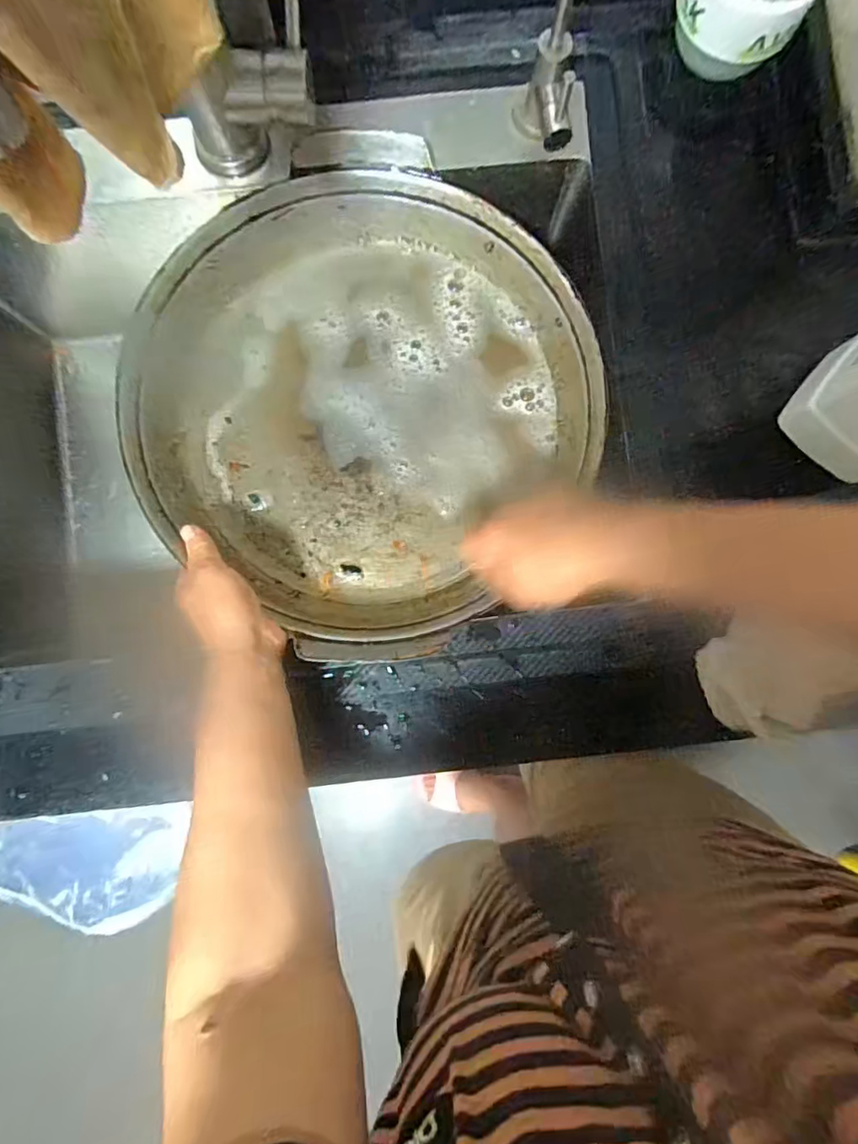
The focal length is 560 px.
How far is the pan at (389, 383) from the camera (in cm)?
43.2
